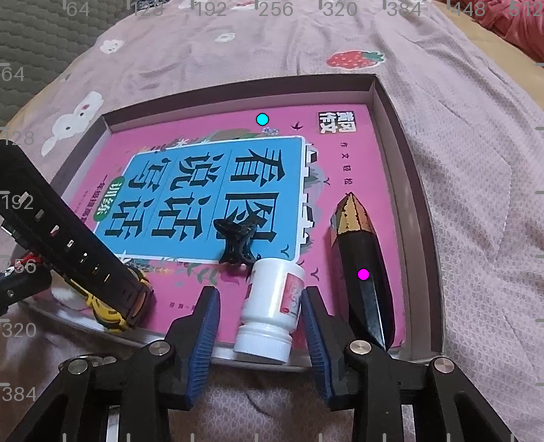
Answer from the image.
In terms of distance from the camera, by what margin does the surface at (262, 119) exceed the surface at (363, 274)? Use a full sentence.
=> The distance from the camera to the surface at (262, 119) exceeds that to the surface at (363, 274) by 12 centimetres.
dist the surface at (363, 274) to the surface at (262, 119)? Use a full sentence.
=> The surface at (363, 274) and the surface at (262, 119) sit about 17 centimetres from each other.
